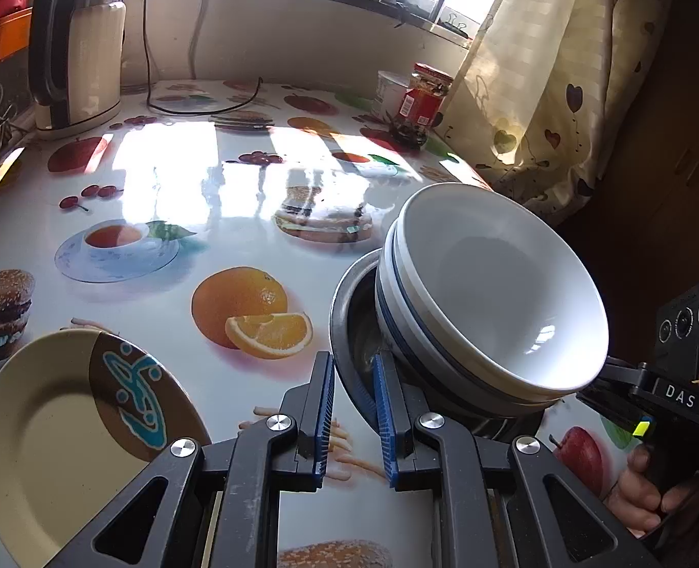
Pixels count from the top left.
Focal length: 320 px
What's the depth of the spot at (x=549, y=222) in this frame?
[A] 588 mm
[B] 851 mm
[C] 1780 mm
[D] 1231 mm
=> A
depth from camera for the spot at (x=311, y=121)
[A] 427 mm
[B] 284 mm
=> A
At what distance from the camera does the spot at (x=115, y=135) appear?
[A] 405 mm
[B] 191 mm
[C] 590 mm
[D] 278 mm
=> D
the spot at (x=619, y=298) further from lens than the spot at (x=557, y=93)
[A] No
[B] Yes
=> B
Distance of the spot at (x=535, y=139) from the lens?
[A] 390 mm
[B] 566 mm
=> B
Give me the depth of the spot at (x=349, y=443).
[A] 295 mm
[B] 89 mm
[C] 162 mm
[D] 49 mm
=> C
